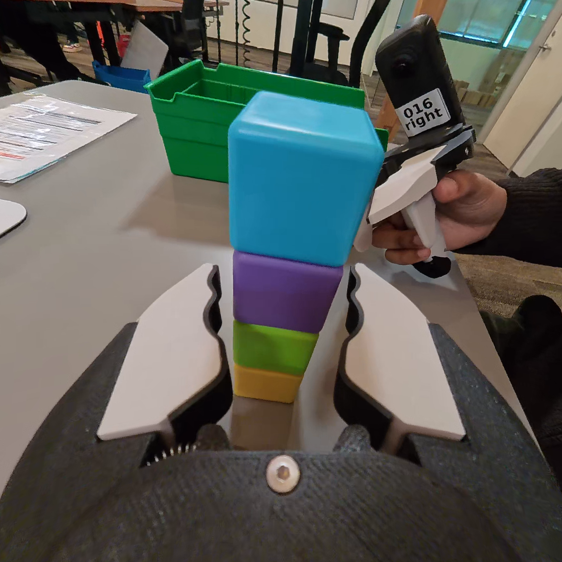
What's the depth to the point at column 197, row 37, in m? about 3.009 m
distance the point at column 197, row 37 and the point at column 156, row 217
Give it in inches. about 148.1 in
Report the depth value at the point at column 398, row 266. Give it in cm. about 31.2 cm
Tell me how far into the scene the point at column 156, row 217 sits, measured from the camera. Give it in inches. about 12.6 in
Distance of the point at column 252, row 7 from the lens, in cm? about 476.4 cm
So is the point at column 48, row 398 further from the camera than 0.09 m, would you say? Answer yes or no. yes
